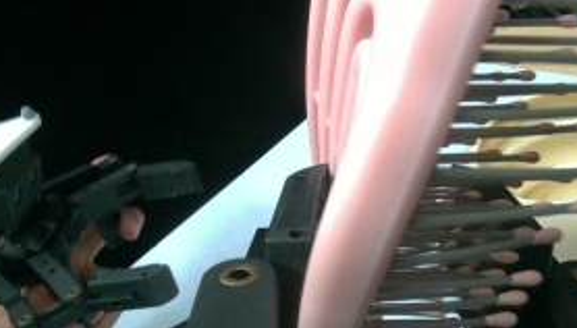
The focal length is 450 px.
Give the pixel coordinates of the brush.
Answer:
(382, 140)

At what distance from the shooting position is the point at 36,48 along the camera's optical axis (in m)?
0.94

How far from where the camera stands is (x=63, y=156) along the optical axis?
1.00 m

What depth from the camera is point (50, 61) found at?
95.3cm

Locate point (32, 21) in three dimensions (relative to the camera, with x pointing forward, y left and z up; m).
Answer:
(0.932, 0.483, 0.270)

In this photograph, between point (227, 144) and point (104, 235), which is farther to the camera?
point (227, 144)

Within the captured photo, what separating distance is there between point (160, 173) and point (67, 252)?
7.6 cm

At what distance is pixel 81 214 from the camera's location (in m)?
0.31

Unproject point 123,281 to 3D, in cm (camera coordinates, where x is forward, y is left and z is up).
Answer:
(24.5, 8.5, -6.2)

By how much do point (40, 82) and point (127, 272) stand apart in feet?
2.75

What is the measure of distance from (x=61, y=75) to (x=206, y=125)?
0.986 ft

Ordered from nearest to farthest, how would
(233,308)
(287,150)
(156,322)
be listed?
1. (233,308)
2. (156,322)
3. (287,150)

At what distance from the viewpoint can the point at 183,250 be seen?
1.605 ft

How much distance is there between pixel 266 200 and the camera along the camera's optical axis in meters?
0.47

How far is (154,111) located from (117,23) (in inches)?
7.40

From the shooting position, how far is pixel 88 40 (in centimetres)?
96.3

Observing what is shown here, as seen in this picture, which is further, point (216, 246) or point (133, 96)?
point (133, 96)

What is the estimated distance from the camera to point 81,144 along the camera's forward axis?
1007mm
